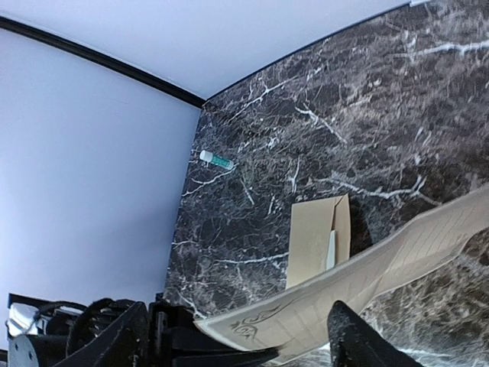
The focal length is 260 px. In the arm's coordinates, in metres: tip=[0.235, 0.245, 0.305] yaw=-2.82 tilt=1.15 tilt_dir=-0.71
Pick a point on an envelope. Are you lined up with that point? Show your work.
Envelope: pixel (319, 222)
Where the gripper would land, going straight down: (326, 308)
Gap right in the image ≈ -0.136 m
Gap up in the image ≈ 0.132 m
Image right, in the arm's axes = (cos(yaw), sin(yaw)) = (cos(-2.82), sin(-2.82)) = (-0.949, -0.316)
Image up, in the arm's axes = (-sin(yaw), cos(yaw)) = (0.316, -0.949)
Move = gap right * image right + gap up * image up = -0.136 * (-0.949, -0.316) + 0.132 * (0.316, -0.949) = (0.171, -0.082) m
Target = tip + move = (0.235, 0.245) + (0.171, -0.082) = (0.406, 0.163) m
Length of the move = sqrt(0.171^2 + (-0.082)^2) = 0.190 m
Lined up (within 0.02 m)? 0.190 >= 0.02, so no
